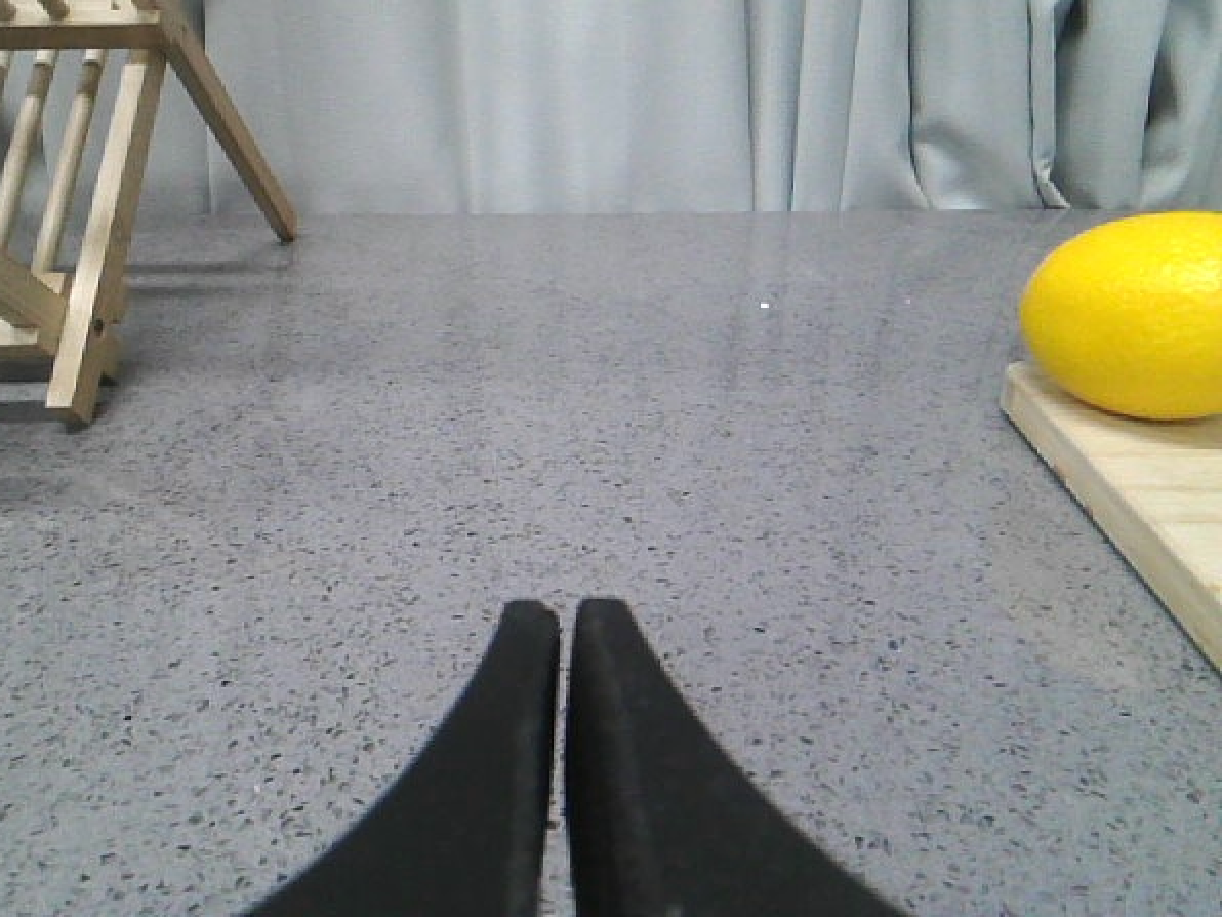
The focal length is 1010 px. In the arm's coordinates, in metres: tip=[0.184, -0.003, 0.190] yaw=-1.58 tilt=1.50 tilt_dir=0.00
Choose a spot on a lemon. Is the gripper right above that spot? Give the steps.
Lemon: at (1130, 314)
Where the gripper would land: below the image
Offset right in the image ≈ 0.171 m
Offset up in the image ≈ 0.194 m
Image right, in the arm's axes = (cos(yaw), sin(yaw)) = (cos(-1.58), sin(-1.58)) = (-0.009, -1.000)
Image up, in the arm's axes = (-sin(yaw), cos(yaw)) = (1.000, -0.009)
Move = offset right · image right + offset up · image up = 0.171 · (-0.009, -1.000) + 0.194 · (1.000, -0.009) = (0.192, -0.173) m
Target = tip + move = (0.184, -0.003) + (0.192, -0.173) = (0.376, -0.176) m
Distance to move = √(0.192² + (-0.173)²) = 0.258 m
Lined up (within 0.02 m)? 0.258 ≥ 0.02, so no
